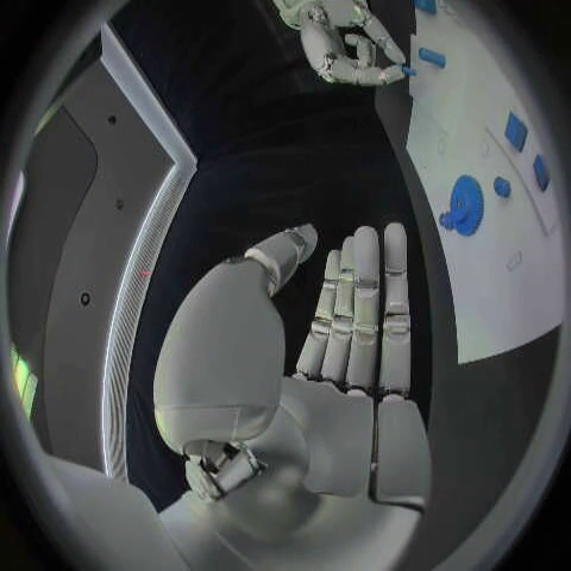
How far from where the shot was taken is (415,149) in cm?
24.7

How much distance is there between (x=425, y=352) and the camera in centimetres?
23.9

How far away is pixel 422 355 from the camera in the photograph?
0.791 feet

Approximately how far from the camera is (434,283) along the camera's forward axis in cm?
23.8
